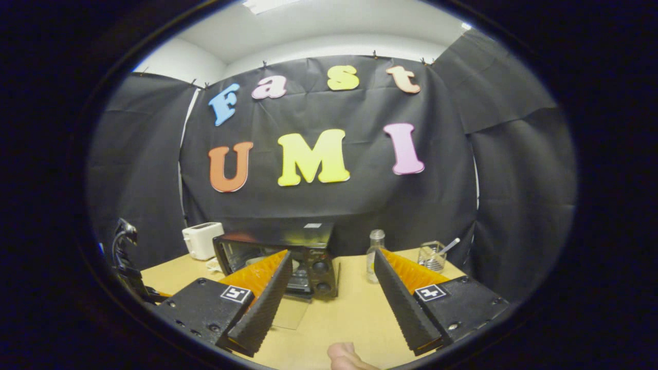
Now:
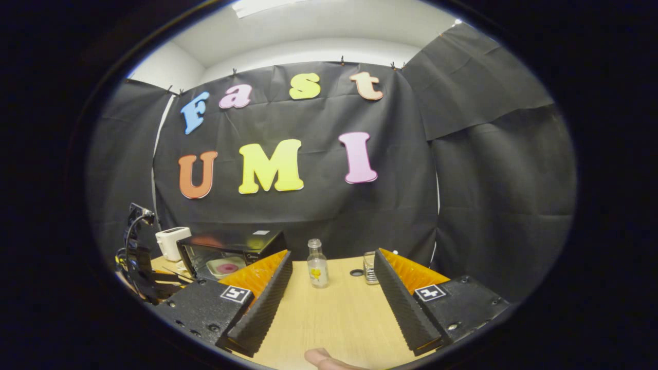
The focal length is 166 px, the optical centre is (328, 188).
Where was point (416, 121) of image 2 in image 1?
[452, 115]
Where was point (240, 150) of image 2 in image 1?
[279, 140]
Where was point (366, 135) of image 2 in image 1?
[410, 127]
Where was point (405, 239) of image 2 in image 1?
[448, 231]
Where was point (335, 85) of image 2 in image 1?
[372, 78]
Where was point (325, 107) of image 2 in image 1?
[365, 99]
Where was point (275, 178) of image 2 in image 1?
[319, 168]
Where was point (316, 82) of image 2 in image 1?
[354, 74]
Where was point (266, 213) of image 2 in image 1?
[308, 206]
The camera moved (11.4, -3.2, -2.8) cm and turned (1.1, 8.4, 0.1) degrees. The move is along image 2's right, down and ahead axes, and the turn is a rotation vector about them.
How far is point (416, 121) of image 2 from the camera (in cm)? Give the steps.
In image 1: (452, 115)
Lens distortion: too large to triangulate
Depth by eye: about 86.5 cm
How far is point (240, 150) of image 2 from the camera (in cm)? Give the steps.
In image 1: (279, 140)
Lens distortion: too large to triangulate
Depth by eye: about 81.8 cm
